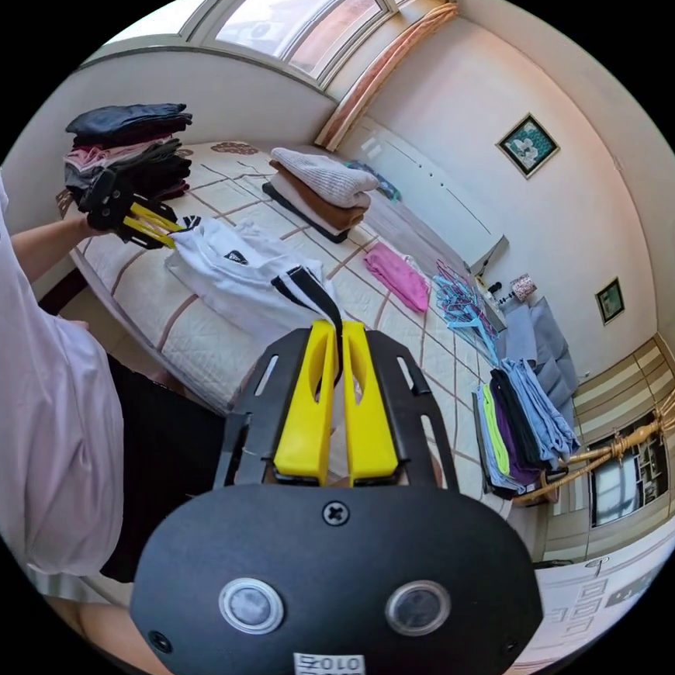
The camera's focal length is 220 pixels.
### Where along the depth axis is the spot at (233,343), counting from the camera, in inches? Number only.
15.8

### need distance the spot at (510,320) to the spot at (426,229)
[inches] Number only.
57.8

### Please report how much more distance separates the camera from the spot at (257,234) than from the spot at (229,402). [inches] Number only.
7.7

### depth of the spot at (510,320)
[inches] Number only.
83.0

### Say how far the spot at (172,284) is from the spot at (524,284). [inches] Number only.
117.3

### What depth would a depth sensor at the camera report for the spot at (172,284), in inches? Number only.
15.3

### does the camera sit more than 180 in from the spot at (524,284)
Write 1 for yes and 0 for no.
0

